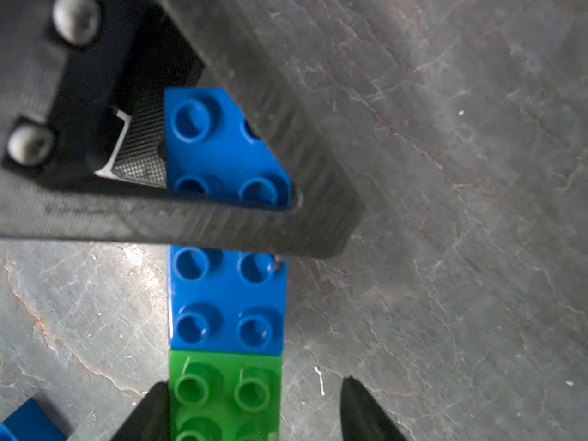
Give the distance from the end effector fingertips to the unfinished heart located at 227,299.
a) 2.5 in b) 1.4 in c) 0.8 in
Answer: b)
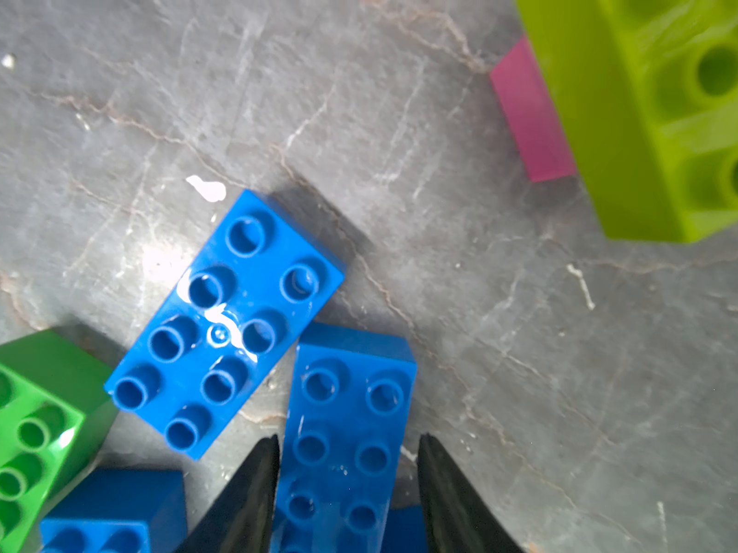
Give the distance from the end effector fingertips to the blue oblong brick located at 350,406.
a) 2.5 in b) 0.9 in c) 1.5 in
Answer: b)
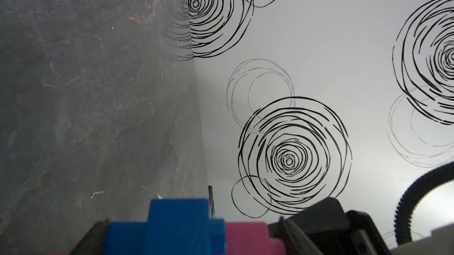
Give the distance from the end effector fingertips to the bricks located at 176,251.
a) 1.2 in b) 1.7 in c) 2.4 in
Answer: a)
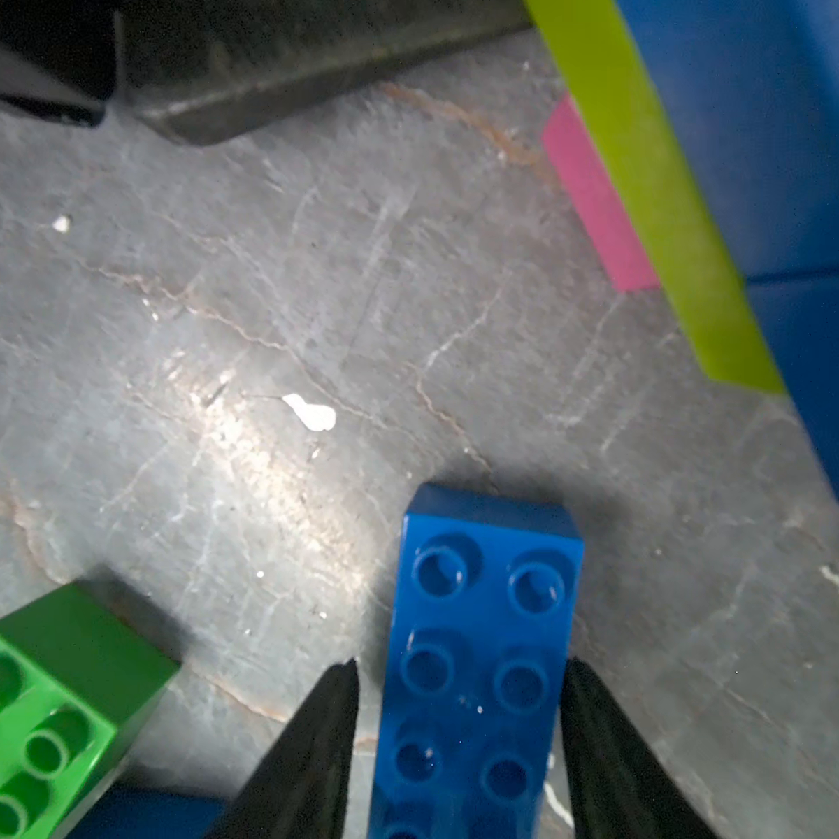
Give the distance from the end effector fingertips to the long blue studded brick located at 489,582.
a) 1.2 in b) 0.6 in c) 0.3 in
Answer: a)
